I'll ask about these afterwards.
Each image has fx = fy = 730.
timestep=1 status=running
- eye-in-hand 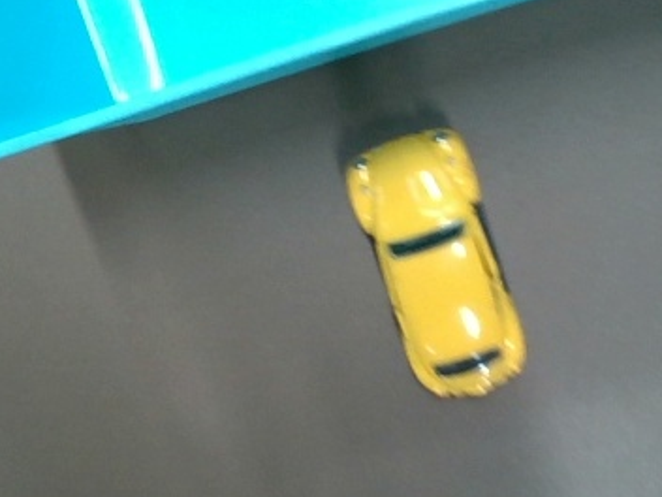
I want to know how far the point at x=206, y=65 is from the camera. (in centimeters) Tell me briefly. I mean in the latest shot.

Depth: 30.4 cm.

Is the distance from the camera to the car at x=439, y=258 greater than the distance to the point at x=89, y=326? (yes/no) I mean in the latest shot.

no

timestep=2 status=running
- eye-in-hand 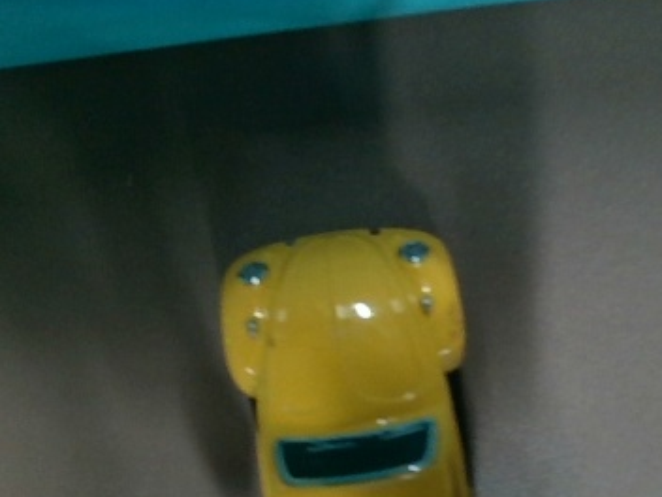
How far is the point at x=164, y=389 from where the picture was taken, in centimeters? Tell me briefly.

About 17.3 cm from the camera.

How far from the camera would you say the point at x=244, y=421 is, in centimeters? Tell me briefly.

I'd say 17.5 cm.

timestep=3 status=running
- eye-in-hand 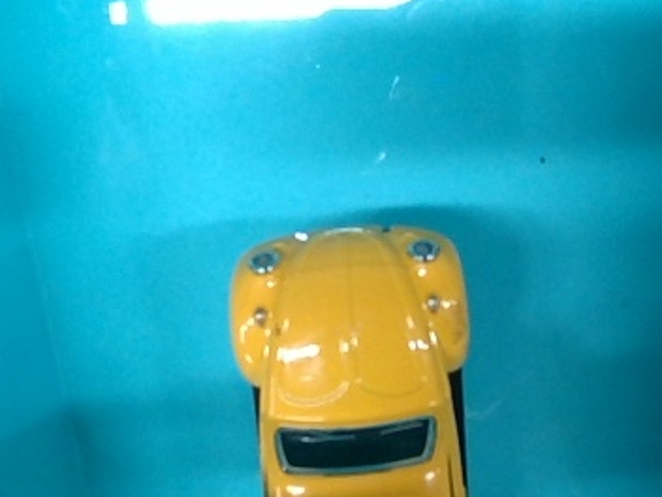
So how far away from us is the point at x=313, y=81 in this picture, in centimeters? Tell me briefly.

Roughly 18.5 cm from the viewpoint.

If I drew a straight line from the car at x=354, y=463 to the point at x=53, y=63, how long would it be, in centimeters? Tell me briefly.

The distance is about 12.8 cm.

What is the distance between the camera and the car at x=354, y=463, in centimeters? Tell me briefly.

That's 13.4 cm.

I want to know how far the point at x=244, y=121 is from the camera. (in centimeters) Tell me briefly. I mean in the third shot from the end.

That's 30.4 cm.

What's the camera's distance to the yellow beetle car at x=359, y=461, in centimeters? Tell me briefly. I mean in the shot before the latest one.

The camera is 13.3 cm from the yellow beetle car at x=359, y=461.

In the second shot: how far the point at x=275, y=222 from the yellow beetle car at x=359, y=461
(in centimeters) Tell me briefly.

Close to 5.8 cm.

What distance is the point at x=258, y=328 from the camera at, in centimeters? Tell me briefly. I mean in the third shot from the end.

About 31.9 cm from the camera.

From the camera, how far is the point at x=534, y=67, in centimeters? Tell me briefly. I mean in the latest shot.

Roughly 17.6 cm.

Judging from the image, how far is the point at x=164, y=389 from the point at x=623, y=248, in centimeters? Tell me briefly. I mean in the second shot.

About 11.0 cm, straight-line.

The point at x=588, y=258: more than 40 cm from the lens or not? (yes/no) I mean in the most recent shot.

no

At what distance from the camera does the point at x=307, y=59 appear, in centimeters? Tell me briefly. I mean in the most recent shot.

Its depth is about 18.4 cm.

